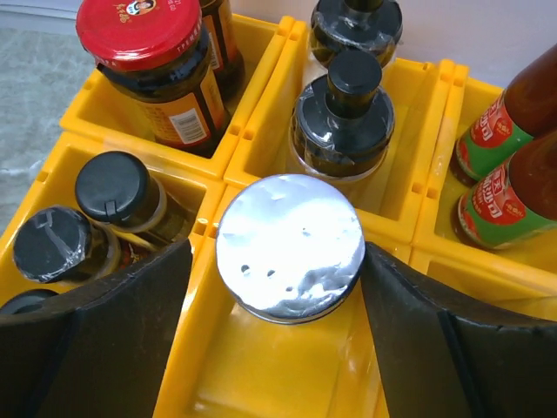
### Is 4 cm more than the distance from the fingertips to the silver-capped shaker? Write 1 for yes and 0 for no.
1

